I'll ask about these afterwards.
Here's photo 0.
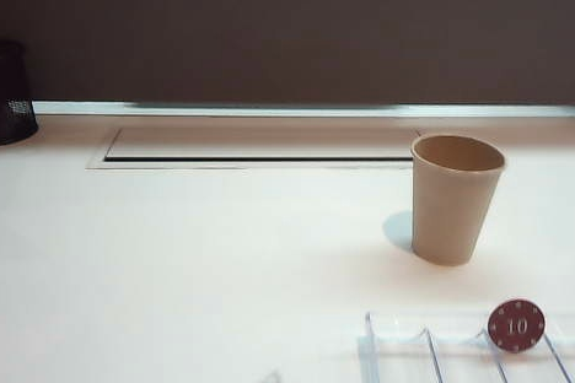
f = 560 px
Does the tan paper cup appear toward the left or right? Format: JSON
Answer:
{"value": "right"}
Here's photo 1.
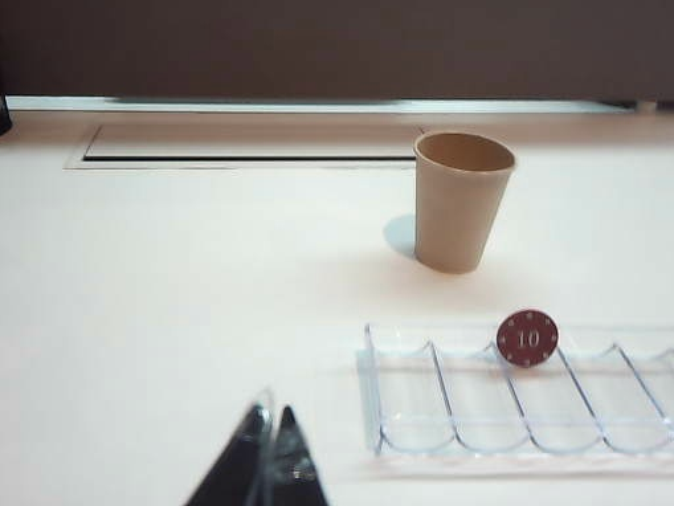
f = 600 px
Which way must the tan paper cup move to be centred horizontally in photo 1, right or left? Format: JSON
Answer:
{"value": "left"}
